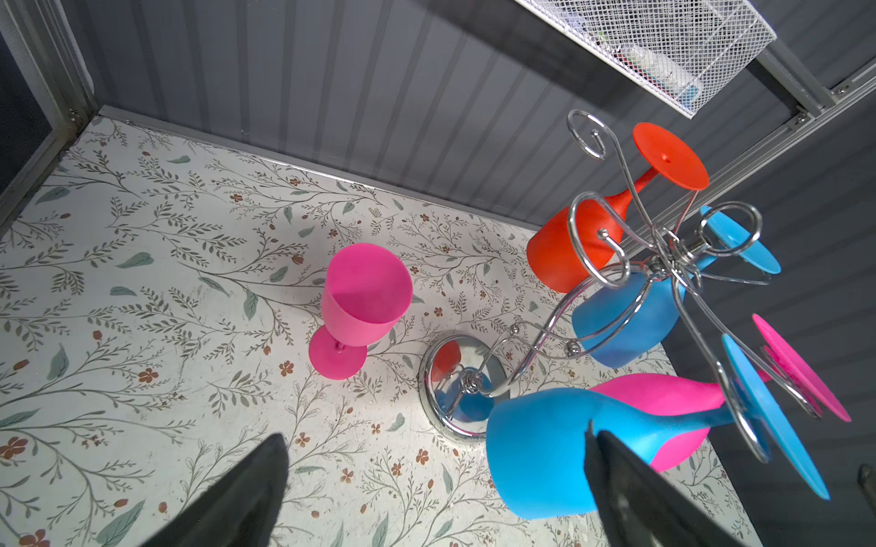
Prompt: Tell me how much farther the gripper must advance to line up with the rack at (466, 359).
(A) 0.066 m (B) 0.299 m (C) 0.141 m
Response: B

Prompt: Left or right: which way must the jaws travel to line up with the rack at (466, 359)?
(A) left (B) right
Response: B

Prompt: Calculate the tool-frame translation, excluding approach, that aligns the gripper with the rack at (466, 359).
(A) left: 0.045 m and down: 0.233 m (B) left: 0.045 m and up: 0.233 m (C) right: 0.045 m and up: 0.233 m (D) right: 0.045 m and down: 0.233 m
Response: D

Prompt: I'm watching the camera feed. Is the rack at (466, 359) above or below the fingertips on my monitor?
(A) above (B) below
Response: A

